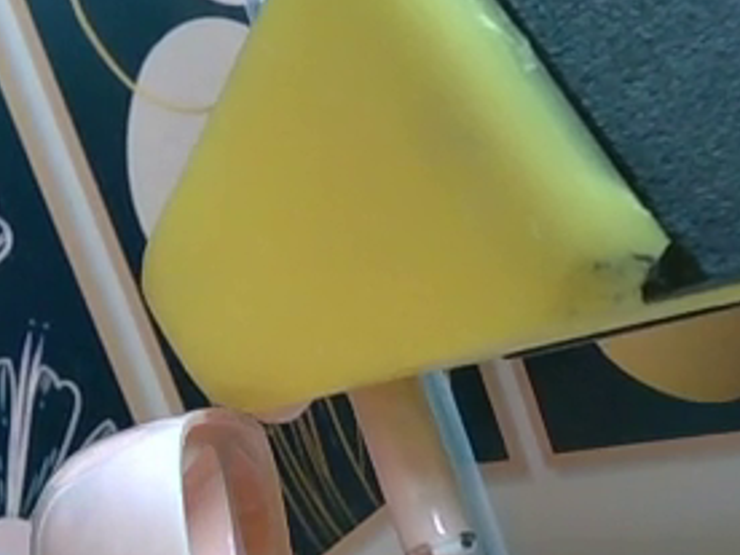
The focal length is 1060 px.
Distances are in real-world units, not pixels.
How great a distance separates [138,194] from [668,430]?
43.2 cm

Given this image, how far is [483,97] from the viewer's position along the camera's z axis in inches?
2.53

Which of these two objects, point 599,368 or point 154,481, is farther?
point 599,368

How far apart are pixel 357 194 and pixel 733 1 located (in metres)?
0.026

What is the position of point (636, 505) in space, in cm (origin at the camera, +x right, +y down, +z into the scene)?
(21.5, 18.4, 83.9)

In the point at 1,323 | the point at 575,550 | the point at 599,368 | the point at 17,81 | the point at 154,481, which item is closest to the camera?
the point at 154,481

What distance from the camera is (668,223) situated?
0.062 m

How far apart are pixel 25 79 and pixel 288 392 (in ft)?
2.168

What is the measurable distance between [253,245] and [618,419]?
2.589 ft

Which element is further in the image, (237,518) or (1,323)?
(1,323)

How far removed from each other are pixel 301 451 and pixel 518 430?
192 millimetres

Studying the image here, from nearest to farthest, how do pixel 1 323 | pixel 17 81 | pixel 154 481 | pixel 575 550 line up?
pixel 154 481
pixel 1 323
pixel 17 81
pixel 575 550

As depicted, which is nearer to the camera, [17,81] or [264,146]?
[264,146]

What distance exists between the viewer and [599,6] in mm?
63

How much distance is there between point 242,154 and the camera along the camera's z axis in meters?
0.075

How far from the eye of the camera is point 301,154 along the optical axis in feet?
0.238

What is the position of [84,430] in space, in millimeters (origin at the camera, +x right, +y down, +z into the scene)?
(-180, 97, 667)

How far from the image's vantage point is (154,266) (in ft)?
0.277

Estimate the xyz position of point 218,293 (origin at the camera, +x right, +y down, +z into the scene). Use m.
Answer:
(-0.011, 0.001, 0.081)

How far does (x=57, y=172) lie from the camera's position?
695mm

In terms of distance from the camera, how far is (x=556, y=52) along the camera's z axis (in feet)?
0.208

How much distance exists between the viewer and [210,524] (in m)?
0.079
